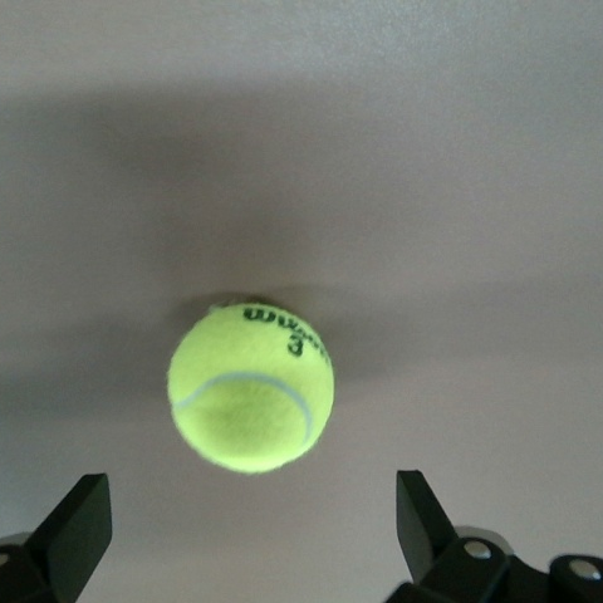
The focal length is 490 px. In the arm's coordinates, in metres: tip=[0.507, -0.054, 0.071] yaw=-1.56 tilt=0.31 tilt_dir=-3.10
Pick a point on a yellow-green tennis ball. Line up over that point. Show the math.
Yellow-green tennis ball: pixel (250, 373)
Where the gripper would land: (255, 440)
Error right in the picture ≈ -0.002 m
Error up in the picture ≈ 0.024 m
Picture right, in the arm's axes = (cos(yaw), sin(yaw)) = (cos(-1.56), sin(-1.56)) = (0.011, -1.000)
Picture up, in the arm's axes = (-sin(yaw), cos(yaw)) = (1.000, 0.011)
Move = error right × picture right + error up × picture up = -0.002 × (0.011, -1.000) + 0.024 × (1.000, 0.011) = (0.024, 0.002) m
Target = tip + move = (0.507, -0.054) + (0.024, 0.002) = (0.531, -0.052) m
Distance to move = √(0.024² + 0.002²) = 0.024 m
Lined up before moving (within 0.02 m)? 0.024 ≥ 0.02, so no
